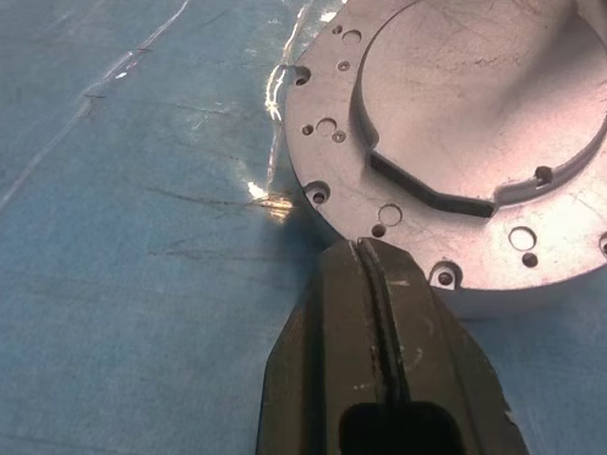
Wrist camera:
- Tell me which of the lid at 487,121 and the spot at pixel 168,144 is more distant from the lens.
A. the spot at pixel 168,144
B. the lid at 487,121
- A
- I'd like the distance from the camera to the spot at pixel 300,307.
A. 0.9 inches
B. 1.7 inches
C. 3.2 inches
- C
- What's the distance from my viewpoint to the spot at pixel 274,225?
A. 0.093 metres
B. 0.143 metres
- B
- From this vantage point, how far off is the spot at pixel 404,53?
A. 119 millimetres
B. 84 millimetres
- A
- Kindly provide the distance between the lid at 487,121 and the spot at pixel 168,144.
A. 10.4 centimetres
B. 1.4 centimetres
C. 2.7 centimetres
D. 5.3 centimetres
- A
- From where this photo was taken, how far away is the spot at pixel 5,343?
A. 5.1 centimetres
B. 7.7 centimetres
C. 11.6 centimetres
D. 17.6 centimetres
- C
